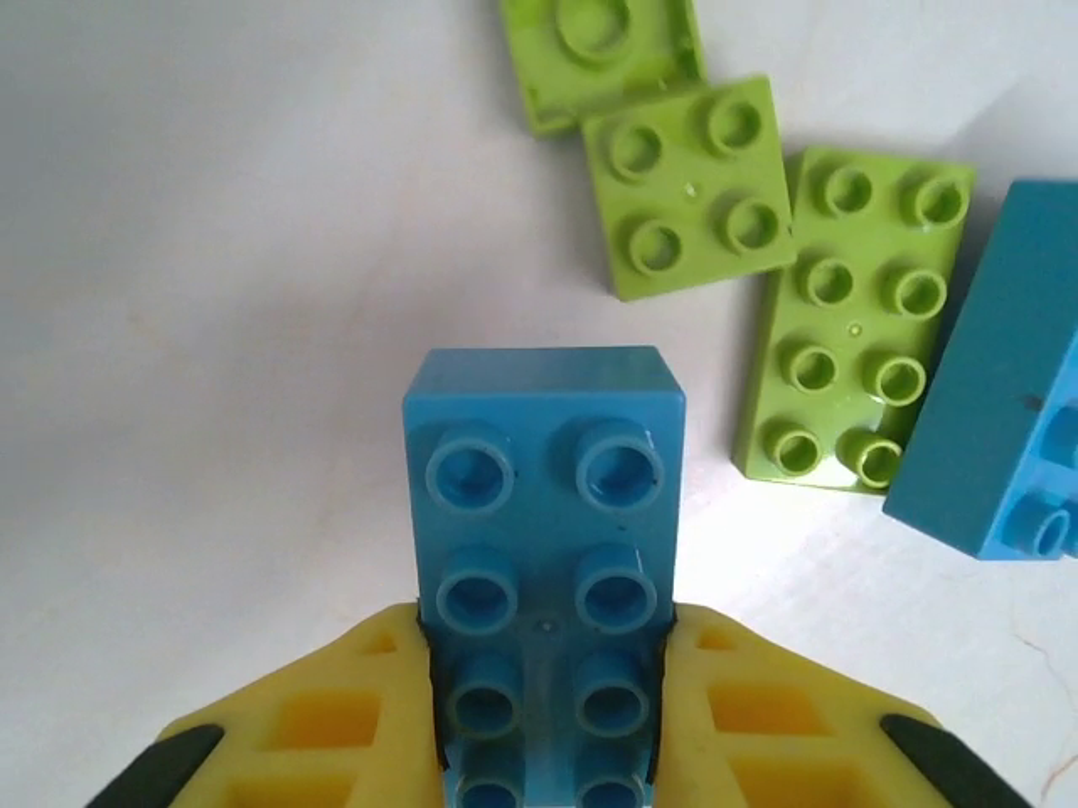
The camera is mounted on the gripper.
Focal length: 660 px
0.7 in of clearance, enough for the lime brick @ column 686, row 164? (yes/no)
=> no
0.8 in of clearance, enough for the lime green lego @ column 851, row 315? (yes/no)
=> no
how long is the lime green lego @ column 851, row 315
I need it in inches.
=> 2.5 in
